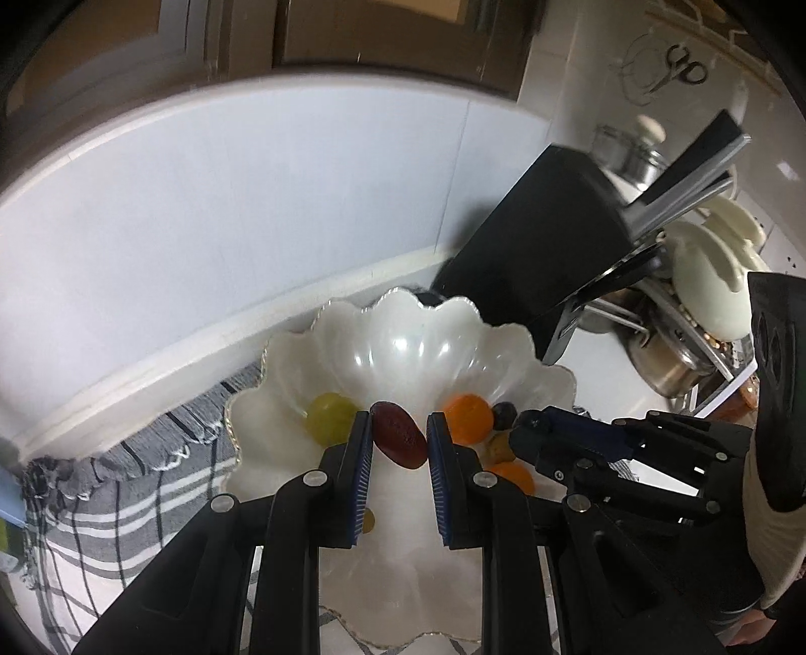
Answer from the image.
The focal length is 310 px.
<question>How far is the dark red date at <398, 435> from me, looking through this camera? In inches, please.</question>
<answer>4.6 in</answer>
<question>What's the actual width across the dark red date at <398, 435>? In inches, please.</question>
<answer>0.7 in</answer>
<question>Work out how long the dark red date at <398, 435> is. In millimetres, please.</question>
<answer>32 mm</answer>
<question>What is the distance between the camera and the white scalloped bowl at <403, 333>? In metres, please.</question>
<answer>0.288 m</answer>
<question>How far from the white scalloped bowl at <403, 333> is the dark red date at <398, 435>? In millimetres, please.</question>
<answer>177 mm</answer>
